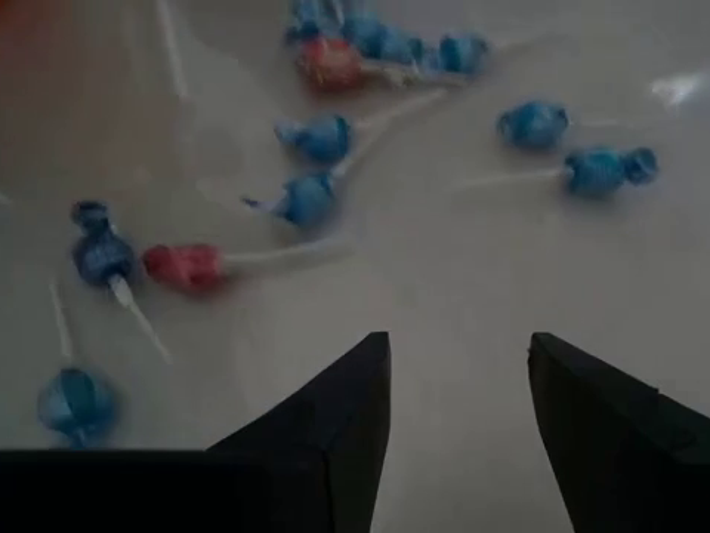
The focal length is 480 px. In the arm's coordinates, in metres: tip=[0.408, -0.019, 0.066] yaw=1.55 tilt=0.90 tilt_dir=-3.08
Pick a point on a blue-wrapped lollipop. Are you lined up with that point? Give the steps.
Blue-wrapped lollipop: at (536, 123)
Spot straight below the gripper: (468, 425)
Error right in the image ≈ 0.036 m
Error up in the image ≈ 0.129 m
Image right, in the arm's axes = (cos(yaw), sin(yaw)) = (cos(1.55), sin(1.55)) = (0.021, 1.000)
Image up, in the arm's axes = (-sin(yaw), cos(yaw)) = (-1.000, 0.021)
Move = error right × image right + error up × image up = 0.036 × (0.021, 1.000) + 0.129 × (-1.000, 0.021) = (-0.128, 0.039) m
Target = tip + move = (0.408, -0.019) + (-0.128, 0.039) = (0.280, 0.020) m
Length of the move = √((-0.128)² + 0.039²) = 0.134 m
Lined up (within 0.02 m)? 0.134 ≥ 0.02, so no
